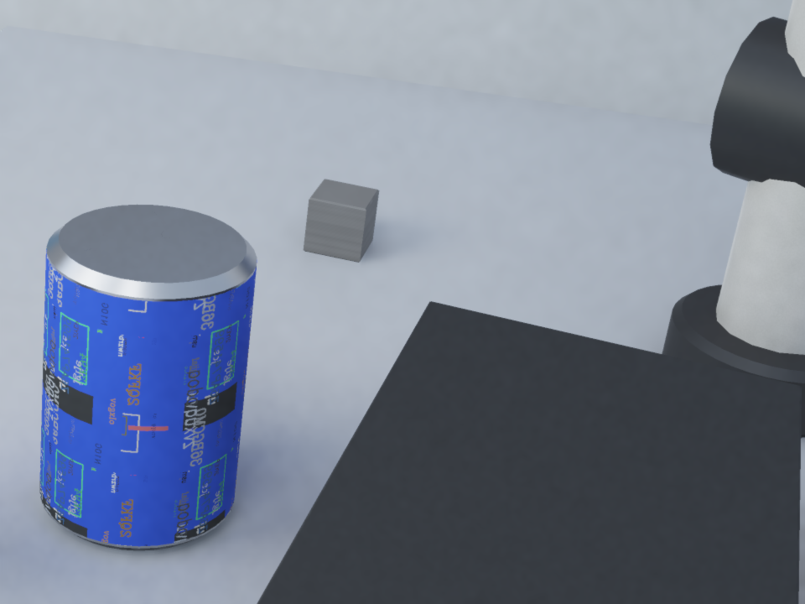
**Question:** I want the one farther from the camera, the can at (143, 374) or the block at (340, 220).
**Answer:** The block.

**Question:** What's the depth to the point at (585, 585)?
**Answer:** 0.401 m.

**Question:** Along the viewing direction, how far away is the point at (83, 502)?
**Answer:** 0.535 m.

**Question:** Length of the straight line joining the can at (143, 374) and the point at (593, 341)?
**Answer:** 0.160 m.

